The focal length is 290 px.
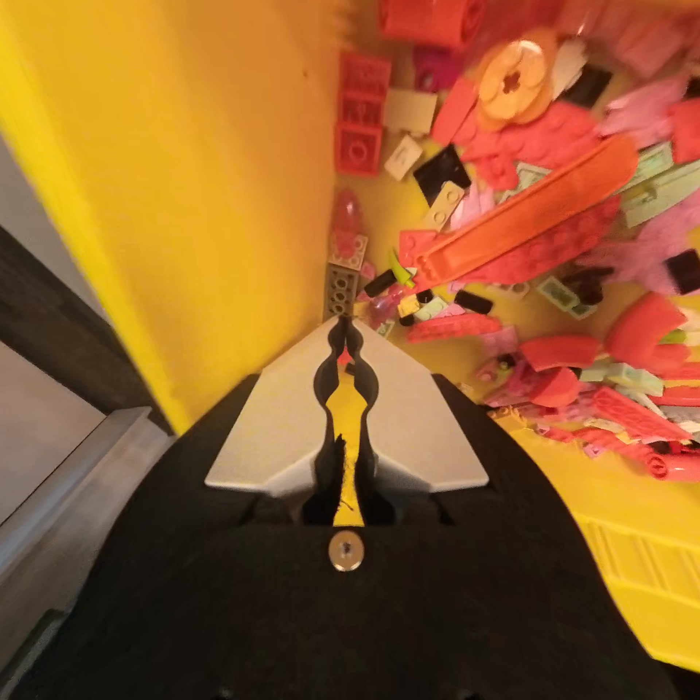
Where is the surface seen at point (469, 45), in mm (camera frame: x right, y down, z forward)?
(34, -86, 83)

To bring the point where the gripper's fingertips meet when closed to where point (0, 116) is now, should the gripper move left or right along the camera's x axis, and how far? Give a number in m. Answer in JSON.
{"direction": "left", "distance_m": 0.037}

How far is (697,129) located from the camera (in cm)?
8.4

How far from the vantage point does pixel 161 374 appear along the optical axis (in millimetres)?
61

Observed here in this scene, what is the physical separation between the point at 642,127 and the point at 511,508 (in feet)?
0.377

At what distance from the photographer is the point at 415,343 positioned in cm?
16.2

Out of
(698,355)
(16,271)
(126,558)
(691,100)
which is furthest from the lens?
(16,271)

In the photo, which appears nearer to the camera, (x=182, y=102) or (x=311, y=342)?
(x=182, y=102)

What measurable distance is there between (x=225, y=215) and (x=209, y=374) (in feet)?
0.129

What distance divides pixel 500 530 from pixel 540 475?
1.8cm

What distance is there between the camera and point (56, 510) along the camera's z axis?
150.2 centimetres

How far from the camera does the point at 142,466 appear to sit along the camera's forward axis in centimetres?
200.9

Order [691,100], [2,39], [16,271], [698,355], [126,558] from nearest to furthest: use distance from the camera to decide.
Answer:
[2,39]
[126,558]
[691,100]
[698,355]
[16,271]

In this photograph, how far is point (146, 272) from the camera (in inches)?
1.95

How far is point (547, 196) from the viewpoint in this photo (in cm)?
9.9

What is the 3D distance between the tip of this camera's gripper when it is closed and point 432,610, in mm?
122

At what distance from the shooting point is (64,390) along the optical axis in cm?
186.7

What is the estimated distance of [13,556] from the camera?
137.2 centimetres

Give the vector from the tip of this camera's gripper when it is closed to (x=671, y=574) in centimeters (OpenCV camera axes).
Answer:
(16.7, 13.2, 0.0)

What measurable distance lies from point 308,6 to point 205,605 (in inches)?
4.70

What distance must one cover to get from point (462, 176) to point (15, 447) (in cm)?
252.3

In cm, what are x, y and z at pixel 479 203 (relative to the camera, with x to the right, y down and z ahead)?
(4.9, -5.5, 11.0)

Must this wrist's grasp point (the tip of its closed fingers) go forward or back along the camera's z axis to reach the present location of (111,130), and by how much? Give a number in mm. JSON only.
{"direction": "back", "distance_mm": 114}

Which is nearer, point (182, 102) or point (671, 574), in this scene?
point (182, 102)

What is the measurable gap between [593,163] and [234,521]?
0.140 meters

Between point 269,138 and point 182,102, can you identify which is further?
point 269,138

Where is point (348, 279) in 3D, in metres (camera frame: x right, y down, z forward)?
(-0.001, -0.035, 0.145)
